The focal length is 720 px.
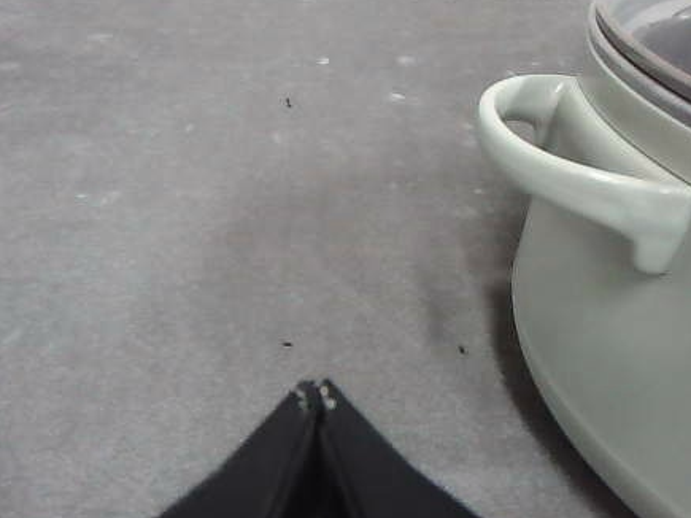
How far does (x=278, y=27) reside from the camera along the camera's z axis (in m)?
0.620

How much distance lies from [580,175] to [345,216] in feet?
0.702

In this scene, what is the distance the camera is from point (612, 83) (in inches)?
7.93

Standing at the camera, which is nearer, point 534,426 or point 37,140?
point 534,426

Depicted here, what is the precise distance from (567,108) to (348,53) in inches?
15.17

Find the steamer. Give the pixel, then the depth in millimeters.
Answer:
[685, 337], 185 millimeters

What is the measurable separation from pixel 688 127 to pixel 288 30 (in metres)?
0.490

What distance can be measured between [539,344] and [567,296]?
0.028 metres

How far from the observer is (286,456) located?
0.323 ft

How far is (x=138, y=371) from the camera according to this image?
0.284 metres

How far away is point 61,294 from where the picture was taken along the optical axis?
1.050 feet

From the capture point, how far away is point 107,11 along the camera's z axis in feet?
2.120

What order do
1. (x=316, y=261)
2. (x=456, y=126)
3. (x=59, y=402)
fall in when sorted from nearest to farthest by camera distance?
(x=59, y=402), (x=316, y=261), (x=456, y=126)

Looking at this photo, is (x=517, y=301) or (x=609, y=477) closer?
(x=609, y=477)

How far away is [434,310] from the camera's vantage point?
1.058ft

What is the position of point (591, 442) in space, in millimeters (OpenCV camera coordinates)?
(75, 56, 225)

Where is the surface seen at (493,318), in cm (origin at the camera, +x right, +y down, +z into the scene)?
(6.5, 2.6, 32.0)

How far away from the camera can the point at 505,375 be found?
0.957 ft
